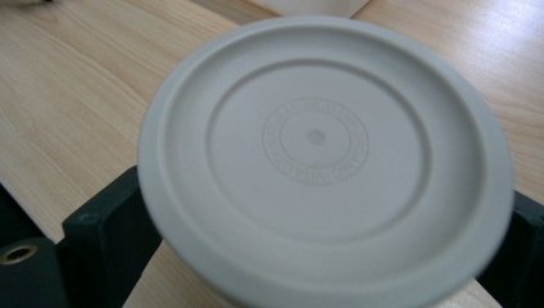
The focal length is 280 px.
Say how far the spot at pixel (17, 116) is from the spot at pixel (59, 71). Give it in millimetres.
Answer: about 43 millimetres
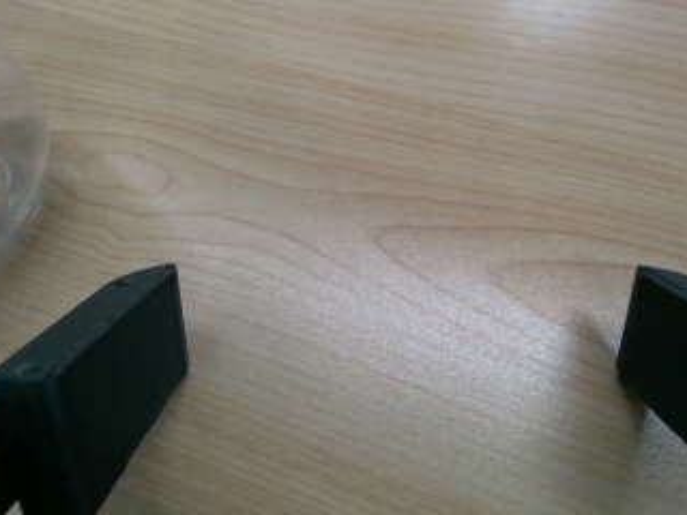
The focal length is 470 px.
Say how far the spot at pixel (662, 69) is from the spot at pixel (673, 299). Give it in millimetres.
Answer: about 94 millimetres
